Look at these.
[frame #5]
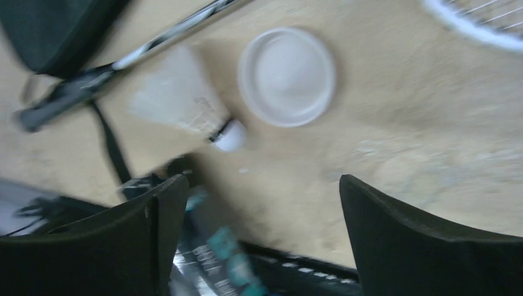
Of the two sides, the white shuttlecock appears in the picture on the left.
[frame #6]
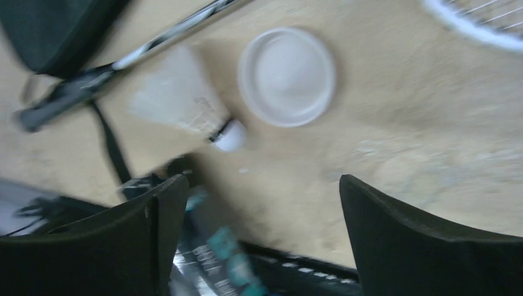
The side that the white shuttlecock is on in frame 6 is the left.
